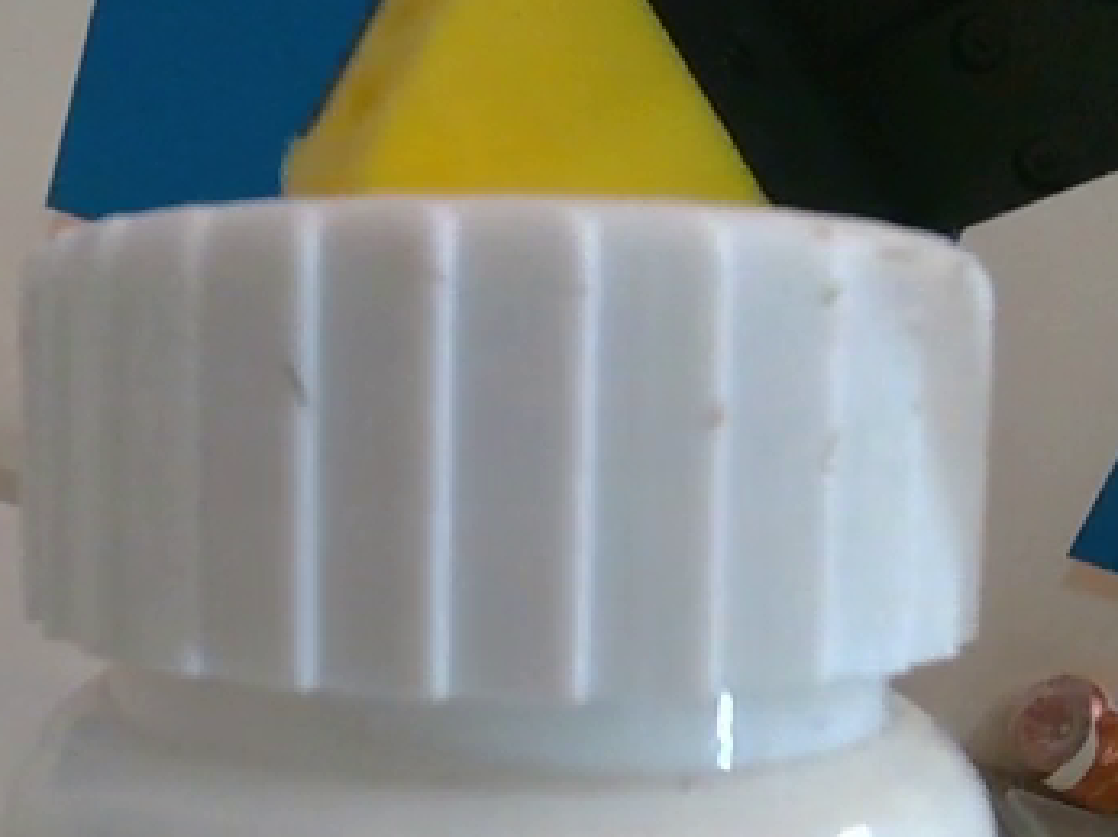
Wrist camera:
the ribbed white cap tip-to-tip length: 4.9 cm.
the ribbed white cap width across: 2.1 cm.
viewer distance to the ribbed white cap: 5.4 cm.
